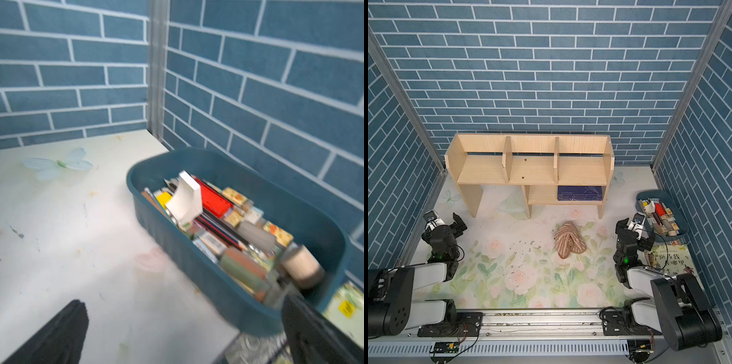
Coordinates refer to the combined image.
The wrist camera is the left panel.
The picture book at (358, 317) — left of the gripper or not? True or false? false
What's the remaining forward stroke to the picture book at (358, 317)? 0.068 m
